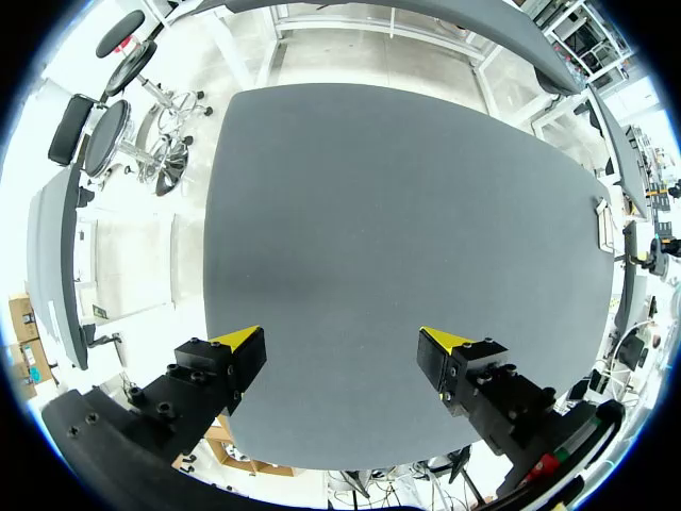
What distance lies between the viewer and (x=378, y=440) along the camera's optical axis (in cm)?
29.2

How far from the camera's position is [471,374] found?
0.069 meters

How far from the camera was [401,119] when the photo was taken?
0.292 m

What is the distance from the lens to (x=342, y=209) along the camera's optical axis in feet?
0.948

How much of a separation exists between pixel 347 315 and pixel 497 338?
26.8 centimetres

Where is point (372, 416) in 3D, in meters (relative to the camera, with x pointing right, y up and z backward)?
(0.053, -0.264, -0.291)

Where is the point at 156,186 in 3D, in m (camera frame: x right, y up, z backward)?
(-1.111, 0.401, -0.985)

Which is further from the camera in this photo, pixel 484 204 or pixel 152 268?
pixel 152 268

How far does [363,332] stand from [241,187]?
26.1cm

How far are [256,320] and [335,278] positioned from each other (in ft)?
0.408

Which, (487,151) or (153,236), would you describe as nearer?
(487,151)

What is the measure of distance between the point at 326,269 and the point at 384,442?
0.333m

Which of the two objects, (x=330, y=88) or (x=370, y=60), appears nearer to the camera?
(x=330, y=88)

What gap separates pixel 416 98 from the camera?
29.3 centimetres

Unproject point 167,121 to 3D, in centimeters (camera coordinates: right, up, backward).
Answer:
(-107.3, 81.5, -90.6)

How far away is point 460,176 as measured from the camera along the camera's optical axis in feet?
0.968

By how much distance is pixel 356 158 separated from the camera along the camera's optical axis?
11.41 inches

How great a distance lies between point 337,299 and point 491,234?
25.6 cm

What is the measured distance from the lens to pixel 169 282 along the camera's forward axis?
1010 millimetres

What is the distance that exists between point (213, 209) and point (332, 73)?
4.189ft

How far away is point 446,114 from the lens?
0.968 ft
